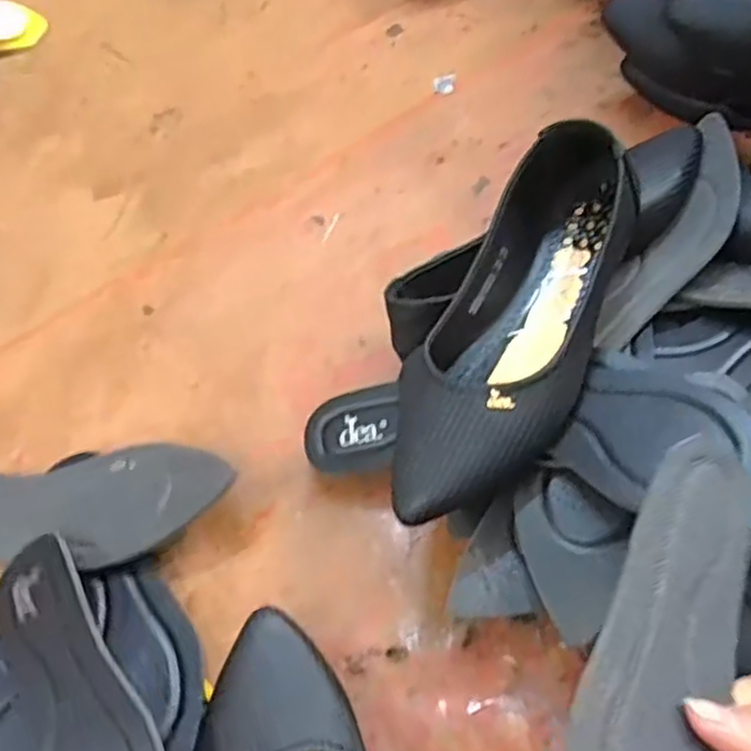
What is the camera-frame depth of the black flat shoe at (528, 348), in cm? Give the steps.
Edge pixels: (622, 147), (404, 526)
Physical size across the line of sight: about 24.9 cm
Size in the image = sqrt((622 - 404)^2 + (526 - 147)^2) = 437 px
Focal length: about 750 px
Depth = focal length * physical size / size in the image = 750 * 24.9 / 437 = 42.7 cm
